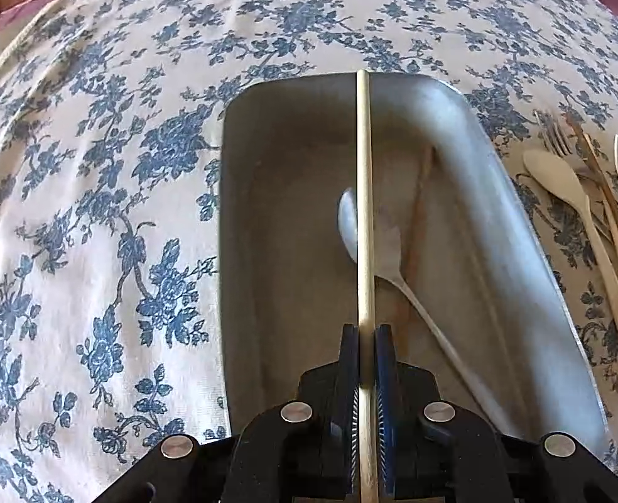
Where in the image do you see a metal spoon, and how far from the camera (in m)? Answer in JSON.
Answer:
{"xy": [424, 312], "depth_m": 0.173}

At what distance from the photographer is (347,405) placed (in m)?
0.085

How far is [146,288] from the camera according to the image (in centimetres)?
19.1

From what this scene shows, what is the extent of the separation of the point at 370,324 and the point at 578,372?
0.262 feet

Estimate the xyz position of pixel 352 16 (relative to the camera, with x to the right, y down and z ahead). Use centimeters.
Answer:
(3.6, -23.2, 33.1)

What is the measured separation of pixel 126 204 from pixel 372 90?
16.0 centimetres

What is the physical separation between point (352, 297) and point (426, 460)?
0.384 ft

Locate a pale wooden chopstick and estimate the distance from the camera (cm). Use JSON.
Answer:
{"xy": [363, 203], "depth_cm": 13.5}

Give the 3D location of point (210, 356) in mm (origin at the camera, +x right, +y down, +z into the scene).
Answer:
(-46, 48, 170)

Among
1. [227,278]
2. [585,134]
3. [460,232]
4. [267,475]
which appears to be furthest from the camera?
[585,134]

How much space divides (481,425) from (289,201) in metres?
0.163

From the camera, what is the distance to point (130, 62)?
30.3 cm

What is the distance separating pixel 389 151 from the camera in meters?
0.226

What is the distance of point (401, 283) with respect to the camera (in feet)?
0.579

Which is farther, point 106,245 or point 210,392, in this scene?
point 106,245

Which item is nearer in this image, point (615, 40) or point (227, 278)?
point (227, 278)

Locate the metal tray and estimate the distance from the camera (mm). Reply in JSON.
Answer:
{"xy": [255, 215], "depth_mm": 207}

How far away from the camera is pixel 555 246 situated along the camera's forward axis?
0.192 metres

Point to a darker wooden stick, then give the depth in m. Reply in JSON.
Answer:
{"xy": [419, 215], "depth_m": 0.204}

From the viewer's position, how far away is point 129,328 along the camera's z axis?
17.8 cm

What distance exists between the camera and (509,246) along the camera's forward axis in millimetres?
154
